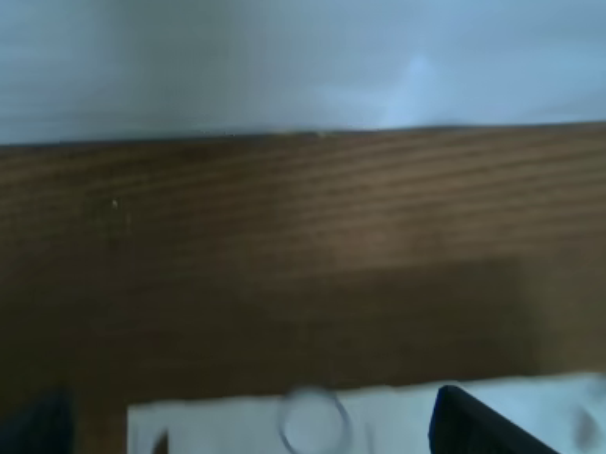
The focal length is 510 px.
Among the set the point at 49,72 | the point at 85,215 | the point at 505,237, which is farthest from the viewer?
the point at 505,237

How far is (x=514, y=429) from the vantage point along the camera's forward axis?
0.074 m

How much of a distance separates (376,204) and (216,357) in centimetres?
11.5

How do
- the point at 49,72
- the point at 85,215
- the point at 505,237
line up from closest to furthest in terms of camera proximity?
the point at 49,72, the point at 85,215, the point at 505,237

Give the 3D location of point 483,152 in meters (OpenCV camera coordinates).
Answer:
(0.100, -0.042, 0.297)

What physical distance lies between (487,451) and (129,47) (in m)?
0.202

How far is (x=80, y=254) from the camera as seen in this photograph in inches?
9.75

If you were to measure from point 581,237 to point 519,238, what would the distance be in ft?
0.112

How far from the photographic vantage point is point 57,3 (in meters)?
0.185

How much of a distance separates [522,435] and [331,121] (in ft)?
0.739

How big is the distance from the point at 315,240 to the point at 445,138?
99 mm

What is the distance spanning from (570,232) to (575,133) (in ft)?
0.206

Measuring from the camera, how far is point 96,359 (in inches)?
9.07

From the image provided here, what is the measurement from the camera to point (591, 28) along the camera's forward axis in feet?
0.780

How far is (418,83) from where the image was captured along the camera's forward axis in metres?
0.259

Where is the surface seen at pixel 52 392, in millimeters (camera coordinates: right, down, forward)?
(-116, 77, 223)

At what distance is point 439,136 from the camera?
297 millimetres

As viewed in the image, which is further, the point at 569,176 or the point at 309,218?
the point at 569,176

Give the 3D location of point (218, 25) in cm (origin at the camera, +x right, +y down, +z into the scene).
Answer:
(-3.5, -8.3, 20.7)

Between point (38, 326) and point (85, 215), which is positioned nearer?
point (38, 326)

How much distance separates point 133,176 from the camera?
0.874 ft

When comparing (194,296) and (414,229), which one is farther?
(414,229)

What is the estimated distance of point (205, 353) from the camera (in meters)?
0.238
